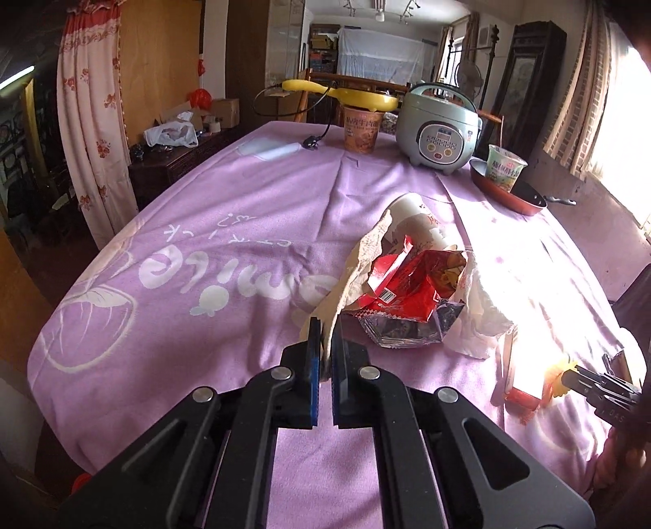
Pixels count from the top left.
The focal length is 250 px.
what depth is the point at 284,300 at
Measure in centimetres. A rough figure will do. 24 cm
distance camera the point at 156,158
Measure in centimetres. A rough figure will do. 136 cm
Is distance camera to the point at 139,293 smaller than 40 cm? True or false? True
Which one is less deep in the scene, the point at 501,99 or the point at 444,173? The point at 444,173
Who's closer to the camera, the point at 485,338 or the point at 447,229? The point at 485,338
